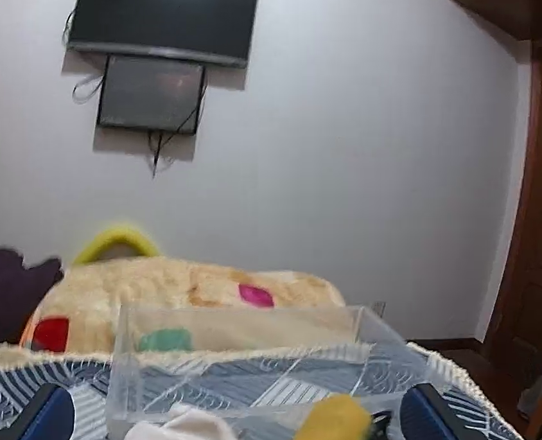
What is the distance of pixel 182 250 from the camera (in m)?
1.649

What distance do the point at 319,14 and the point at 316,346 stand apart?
5.440ft

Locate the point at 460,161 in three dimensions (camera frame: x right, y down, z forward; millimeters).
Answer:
(1049, -349, 2003)

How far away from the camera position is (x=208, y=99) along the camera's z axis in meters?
1.576

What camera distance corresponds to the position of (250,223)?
1.716 metres

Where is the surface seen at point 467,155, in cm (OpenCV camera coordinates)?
(110.4, -38.8, 201.4)

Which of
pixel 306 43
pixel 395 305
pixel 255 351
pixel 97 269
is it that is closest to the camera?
pixel 255 351

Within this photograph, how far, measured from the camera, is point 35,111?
1.369 m

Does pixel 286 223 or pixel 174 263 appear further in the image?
pixel 286 223

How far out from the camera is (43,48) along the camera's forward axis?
1332 mm

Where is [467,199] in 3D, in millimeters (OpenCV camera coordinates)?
(1117, -146, 2060)

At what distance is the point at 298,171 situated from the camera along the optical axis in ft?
5.708

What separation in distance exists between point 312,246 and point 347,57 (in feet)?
2.982

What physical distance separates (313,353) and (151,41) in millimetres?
1406

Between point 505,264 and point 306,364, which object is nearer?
point 306,364

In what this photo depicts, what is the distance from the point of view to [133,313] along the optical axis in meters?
0.344

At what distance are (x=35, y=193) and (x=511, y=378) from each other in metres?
2.675

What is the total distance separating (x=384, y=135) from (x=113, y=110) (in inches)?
48.19

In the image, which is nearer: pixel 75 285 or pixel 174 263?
pixel 75 285

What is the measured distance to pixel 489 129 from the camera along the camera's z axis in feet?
6.688

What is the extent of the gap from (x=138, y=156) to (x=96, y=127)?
0.711ft

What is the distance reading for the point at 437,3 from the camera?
5.983 feet

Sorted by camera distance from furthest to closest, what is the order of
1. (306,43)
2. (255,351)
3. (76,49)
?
(306,43) → (76,49) → (255,351)
